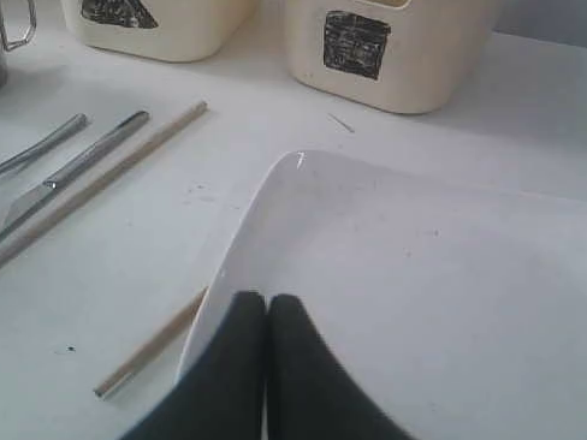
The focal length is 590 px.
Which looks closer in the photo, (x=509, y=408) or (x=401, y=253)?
(x=509, y=408)

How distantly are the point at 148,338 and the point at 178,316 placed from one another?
0.020 m

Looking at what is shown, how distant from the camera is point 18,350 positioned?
1.021 feet

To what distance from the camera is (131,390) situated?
299 millimetres

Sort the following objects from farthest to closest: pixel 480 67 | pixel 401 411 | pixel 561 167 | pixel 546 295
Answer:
1. pixel 480 67
2. pixel 561 167
3. pixel 546 295
4. pixel 401 411

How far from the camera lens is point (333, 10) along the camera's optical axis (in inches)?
18.82

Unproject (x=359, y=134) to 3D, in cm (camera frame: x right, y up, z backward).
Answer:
(5.5, 7.2, -49.2)

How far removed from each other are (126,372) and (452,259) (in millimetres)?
207

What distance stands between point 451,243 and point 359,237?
0.060 m

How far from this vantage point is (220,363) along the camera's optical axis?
88 millimetres

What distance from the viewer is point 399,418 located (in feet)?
0.975

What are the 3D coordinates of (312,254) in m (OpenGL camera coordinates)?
(0.012, -0.021, -0.377)

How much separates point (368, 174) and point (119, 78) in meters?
0.259

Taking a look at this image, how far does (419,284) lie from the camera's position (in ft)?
1.193

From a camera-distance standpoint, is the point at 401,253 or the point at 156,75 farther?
the point at 156,75

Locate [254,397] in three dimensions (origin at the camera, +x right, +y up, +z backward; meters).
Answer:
(-0.005, -0.024, -0.082)

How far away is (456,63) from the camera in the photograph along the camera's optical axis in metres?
0.491

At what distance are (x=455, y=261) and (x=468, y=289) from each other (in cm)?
2.3

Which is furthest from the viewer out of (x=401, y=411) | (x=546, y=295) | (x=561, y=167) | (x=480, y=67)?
(x=480, y=67)

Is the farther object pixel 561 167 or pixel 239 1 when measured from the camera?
pixel 239 1

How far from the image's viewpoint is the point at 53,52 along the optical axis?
57.1 centimetres

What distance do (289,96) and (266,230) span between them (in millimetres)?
187

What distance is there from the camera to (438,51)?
475 mm
